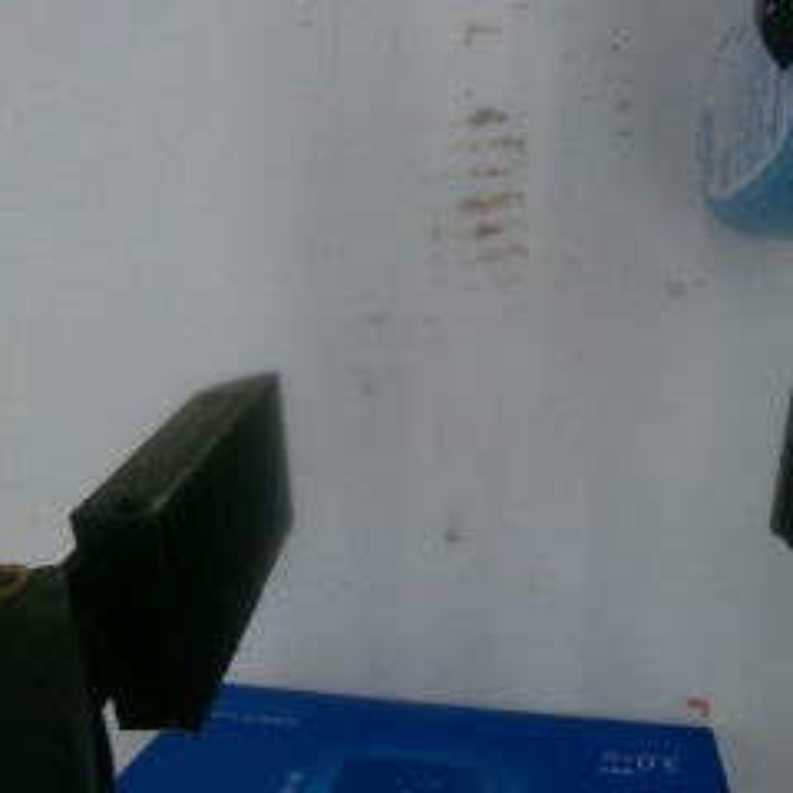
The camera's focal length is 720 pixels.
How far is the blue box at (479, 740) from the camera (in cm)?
31.5
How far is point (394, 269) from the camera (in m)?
0.308
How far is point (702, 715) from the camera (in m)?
0.321
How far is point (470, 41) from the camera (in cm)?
28.7
